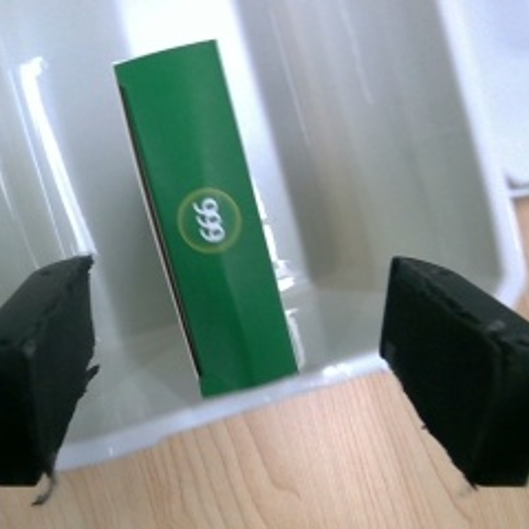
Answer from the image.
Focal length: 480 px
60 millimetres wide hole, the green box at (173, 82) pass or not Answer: yes
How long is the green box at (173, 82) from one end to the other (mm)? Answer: Around 95 millimetres, longest side.
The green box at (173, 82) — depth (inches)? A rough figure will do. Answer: Approximately 5 inches.
